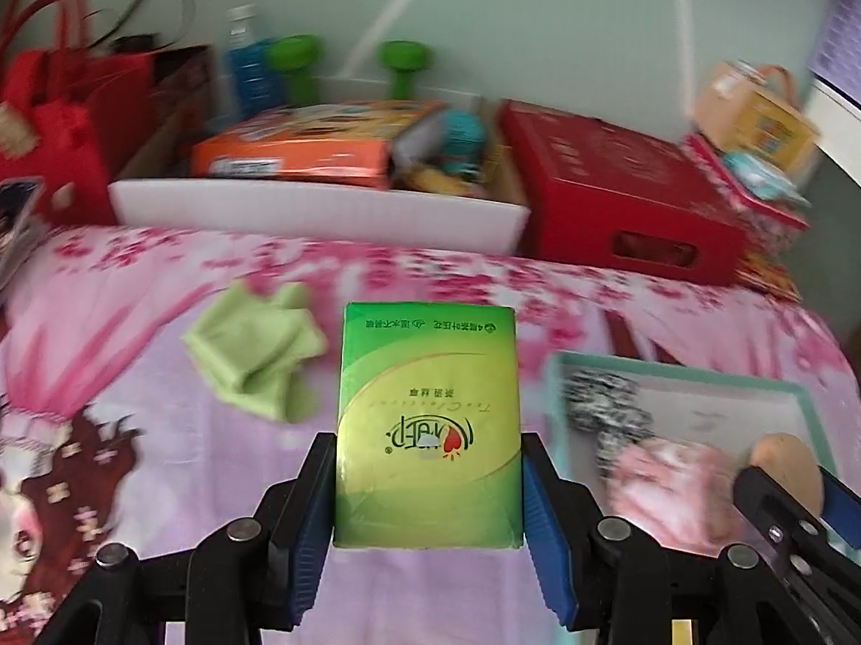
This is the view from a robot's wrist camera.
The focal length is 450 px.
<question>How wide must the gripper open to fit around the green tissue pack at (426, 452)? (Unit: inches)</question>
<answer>1.7 inches</answer>
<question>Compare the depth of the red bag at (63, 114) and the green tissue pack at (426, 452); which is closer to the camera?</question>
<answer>The green tissue pack</answer>
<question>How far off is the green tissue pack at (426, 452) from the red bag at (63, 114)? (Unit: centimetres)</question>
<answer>46.0 centimetres</answer>
